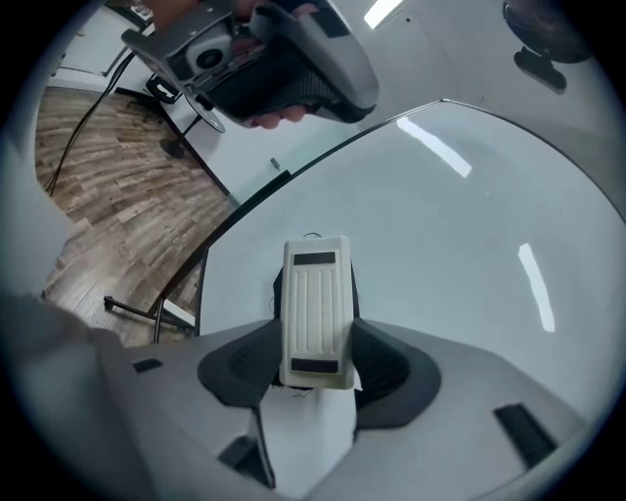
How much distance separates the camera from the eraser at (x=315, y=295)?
Looks like 10.0 centimetres.
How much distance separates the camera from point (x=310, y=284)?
Looks like 10.3 centimetres.
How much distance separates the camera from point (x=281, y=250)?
Looks like 22.9 centimetres.
